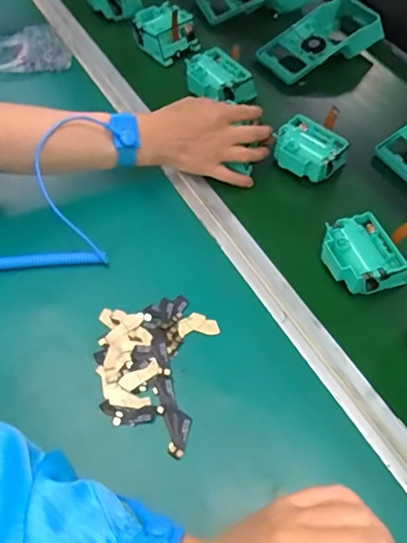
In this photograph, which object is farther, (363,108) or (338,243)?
(363,108)

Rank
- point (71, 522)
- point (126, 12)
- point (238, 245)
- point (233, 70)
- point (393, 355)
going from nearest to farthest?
1. point (71, 522)
2. point (393, 355)
3. point (238, 245)
4. point (233, 70)
5. point (126, 12)

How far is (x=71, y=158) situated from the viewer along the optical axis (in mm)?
496

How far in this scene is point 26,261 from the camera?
0.48 meters

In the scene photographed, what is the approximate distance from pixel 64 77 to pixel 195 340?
17.87 inches

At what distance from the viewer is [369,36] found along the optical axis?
28.83 inches

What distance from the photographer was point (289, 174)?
0.58 metres

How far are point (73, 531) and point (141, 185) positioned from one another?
1.256 ft

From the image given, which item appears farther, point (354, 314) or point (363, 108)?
point (363, 108)

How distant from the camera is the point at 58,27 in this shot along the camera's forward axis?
738mm

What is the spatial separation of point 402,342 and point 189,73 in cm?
42.9

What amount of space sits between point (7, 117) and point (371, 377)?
1.353ft

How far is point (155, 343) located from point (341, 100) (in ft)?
1.73

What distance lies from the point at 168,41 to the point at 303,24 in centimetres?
20.7

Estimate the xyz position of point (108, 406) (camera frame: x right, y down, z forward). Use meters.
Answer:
(-0.080, 0.114, 0.405)

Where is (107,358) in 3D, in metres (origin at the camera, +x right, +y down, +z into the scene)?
(-0.085, 0.077, 0.429)

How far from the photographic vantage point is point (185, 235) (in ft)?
1.71

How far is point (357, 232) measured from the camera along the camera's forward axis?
490 mm

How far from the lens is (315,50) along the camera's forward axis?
73.0 centimetres

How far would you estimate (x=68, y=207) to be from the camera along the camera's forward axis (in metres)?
0.56

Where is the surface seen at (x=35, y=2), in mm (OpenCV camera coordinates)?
(-239, -381, 715)

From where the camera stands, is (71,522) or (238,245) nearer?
(71,522)

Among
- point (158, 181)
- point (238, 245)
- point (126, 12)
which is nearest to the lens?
point (238, 245)
